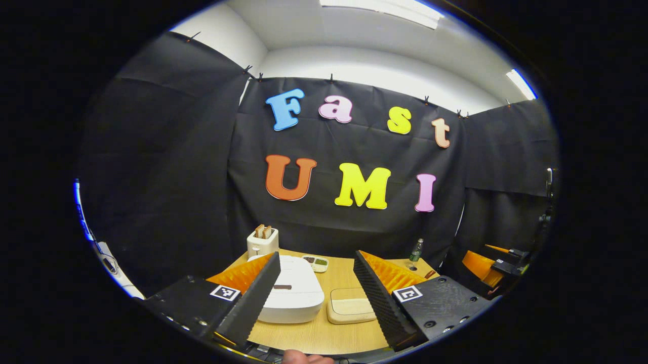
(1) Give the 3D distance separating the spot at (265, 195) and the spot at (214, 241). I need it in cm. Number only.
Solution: 49.7
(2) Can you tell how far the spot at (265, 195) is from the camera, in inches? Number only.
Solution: 38.2
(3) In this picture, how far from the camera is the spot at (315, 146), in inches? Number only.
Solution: 38.7
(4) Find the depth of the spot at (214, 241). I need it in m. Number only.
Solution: 0.793
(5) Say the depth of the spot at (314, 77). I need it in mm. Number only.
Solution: 956
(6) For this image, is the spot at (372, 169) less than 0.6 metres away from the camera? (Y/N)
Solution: N
